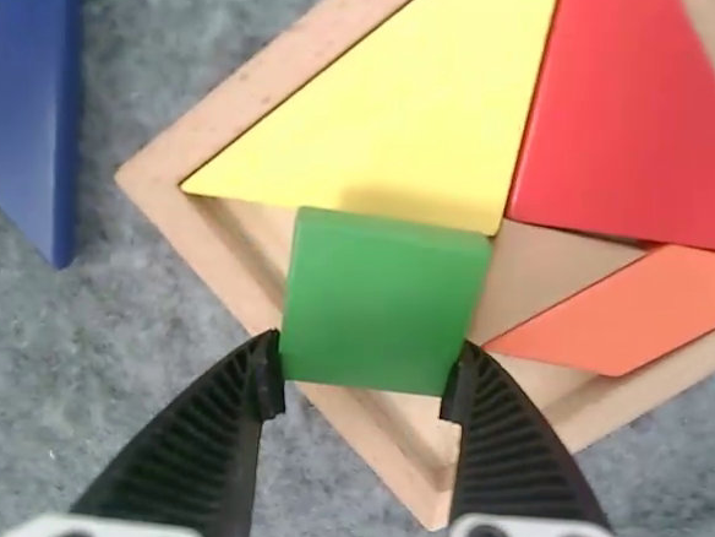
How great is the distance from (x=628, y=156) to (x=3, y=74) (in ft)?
0.43

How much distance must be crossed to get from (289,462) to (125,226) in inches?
3.04

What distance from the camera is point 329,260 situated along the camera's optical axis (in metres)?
0.11

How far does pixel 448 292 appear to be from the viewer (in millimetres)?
112

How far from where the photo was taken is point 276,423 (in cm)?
15.0

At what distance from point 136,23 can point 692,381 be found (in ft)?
0.51

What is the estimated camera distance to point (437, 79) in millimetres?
117

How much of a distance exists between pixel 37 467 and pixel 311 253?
0.10 m

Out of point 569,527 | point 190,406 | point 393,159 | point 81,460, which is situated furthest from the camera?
point 81,460

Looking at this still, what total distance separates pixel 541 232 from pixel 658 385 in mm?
51

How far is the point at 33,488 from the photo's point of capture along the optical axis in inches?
5.85

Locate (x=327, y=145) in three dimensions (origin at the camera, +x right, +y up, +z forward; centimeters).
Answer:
(-0.7, 2.7, 12.0)

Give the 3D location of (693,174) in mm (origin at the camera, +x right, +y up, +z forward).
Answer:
(72, 20, 123)

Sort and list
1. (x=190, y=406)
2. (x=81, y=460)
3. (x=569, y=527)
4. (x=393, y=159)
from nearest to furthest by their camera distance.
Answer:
(x=569, y=527), (x=190, y=406), (x=393, y=159), (x=81, y=460)

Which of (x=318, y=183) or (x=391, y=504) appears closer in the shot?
(x=318, y=183)

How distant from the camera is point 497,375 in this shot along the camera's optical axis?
0.367 feet

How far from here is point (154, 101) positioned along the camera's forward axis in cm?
12.3

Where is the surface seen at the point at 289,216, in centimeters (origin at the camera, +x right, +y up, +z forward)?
(-1.6, 1.2, 12.6)

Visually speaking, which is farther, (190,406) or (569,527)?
(190,406)

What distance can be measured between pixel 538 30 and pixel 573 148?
0.03m

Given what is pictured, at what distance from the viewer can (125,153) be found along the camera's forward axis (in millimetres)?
126

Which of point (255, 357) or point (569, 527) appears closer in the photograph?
point (569, 527)

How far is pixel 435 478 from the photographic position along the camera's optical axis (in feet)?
0.49
